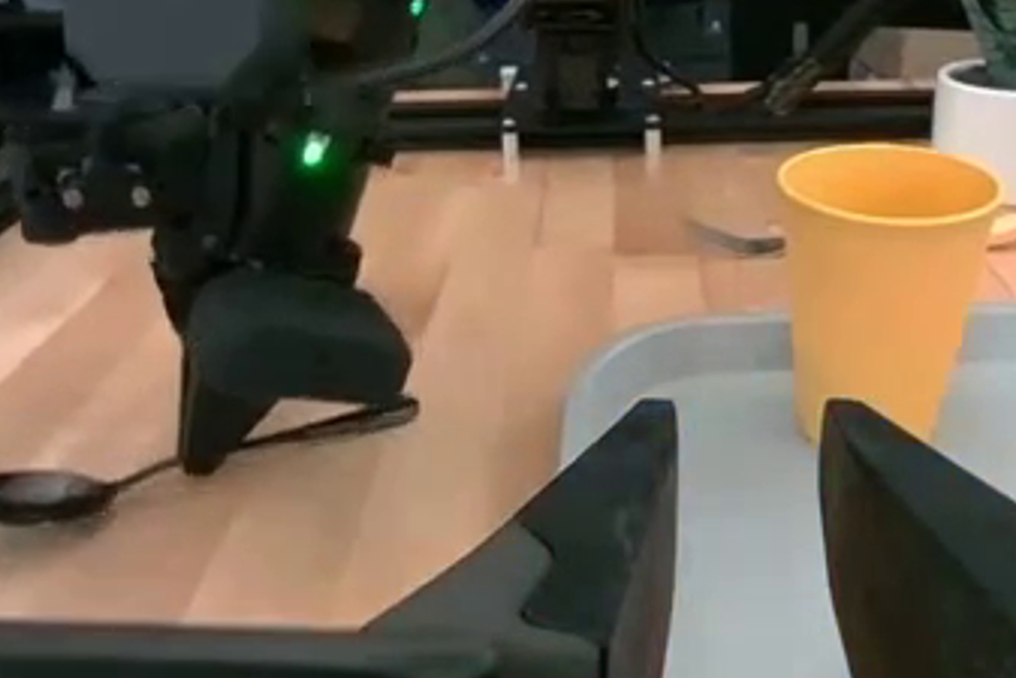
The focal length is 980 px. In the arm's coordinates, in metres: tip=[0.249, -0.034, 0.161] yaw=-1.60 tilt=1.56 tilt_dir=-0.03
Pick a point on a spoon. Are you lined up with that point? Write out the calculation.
Spoon: pixel (34, 498)
Where the gripper would land if lowered vertically: below the image
Gap right in the image ≈ -0.240 m
Gap up in the image ≈ 0.211 m
Image right, in the arm's axes = (cos(yaw), sin(yaw)) = (cos(-1.60), sin(-1.60)) = (-0.029, -1.000)
Image up, in the arm's axes = (-sin(yaw), cos(yaw)) = (1.000, -0.029)
Move = gap right × image right + gap up × image up = -0.240 × (-0.029, -1.000) + 0.211 × (1.000, -0.029) = (0.218, 0.234) m
Target = tip + move = (0.249, -0.034) + (0.218, 0.234) = (0.467, 0.200) m
Distance to move = √(0.218² + 0.234²) = 0.320 m
Lined up (within 0.02 m)? 0.320 ≥ 0.02, so no
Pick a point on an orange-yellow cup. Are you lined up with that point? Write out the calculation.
Orange-yellow cup: pixel (893, 185)
Where the gripper would land if lowered vertically: below the image
Gap right in the image ≈ 0.085 m
Gap up in the image ≈ 0.285 m
Image right, in the arm's axes = (cos(yaw), sin(yaw)) = (cos(-1.60), sin(-1.60)) = (-0.029, -1.000)
Image up, in the arm's axes = (-sin(yaw), cos(yaw)) = (1.000, -0.029)
Move = gap right × image right + gap up × image up = 0.085 × (-0.029, -1.000) + 0.285 × (1.000, -0.029) = (0.283, -0.093) m
Target = tip + move = (0.249, -0.034) + (0.283, -0.093) = (0.532, -0.127) m
Distance to move = √(0.283² + (-0.093)²) = 0.298 m
Lined up (within 0.02 m)? 0.298 ≥ 0.02, so no
